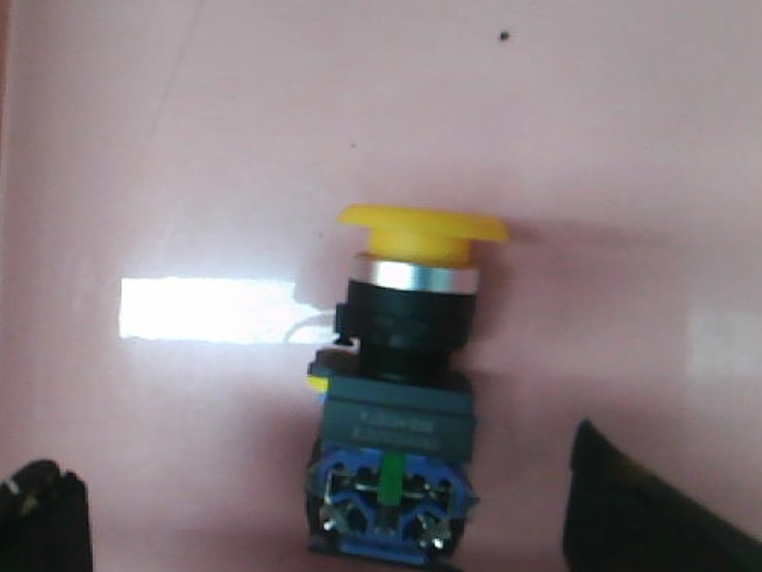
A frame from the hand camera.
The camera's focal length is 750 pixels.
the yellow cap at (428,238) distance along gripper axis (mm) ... 60
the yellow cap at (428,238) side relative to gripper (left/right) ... right
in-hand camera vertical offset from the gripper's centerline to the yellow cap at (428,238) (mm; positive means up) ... +27
